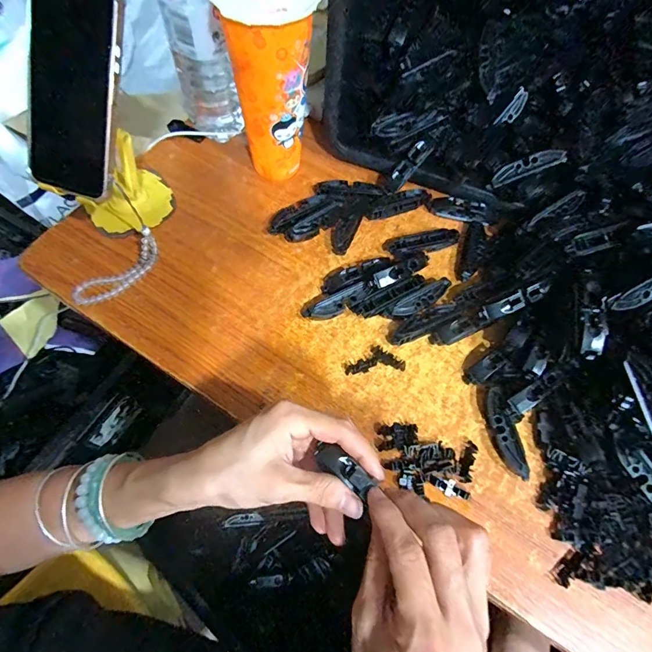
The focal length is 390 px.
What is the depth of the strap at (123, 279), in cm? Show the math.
Edges: (77, 305), (155, 239)
Physical span: about 10.3 cm
Span in pixels = sqrt((155 - 77)^2 + (305 - 239)^2) = 102 px
Distance = focal length * physical span / span in pixels = 390 * 10.3 / 102 = 39.4 cm
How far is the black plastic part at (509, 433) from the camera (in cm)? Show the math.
Edges: (492, 386), (523, 480)
Physical span: about 8.8 cm
Span in pixels = sqrt((523 - 492)^2 + (480 - 386)^2) = 99 px
Distance = focal length * physical span / span in pixels = 390 * 8.8 / 99 = 34.7 cm
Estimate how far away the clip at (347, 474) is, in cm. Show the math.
Edges: (316, 444), (374, 487)
Physical span: about 4.5 cm
Span in pixels = sqrt((374 - 316)^2 + (487 - 444)^2) = 72 px
Distance = focal length * physical span / span in pixels = 390 * 4.5 / 72 = 24.4 cm
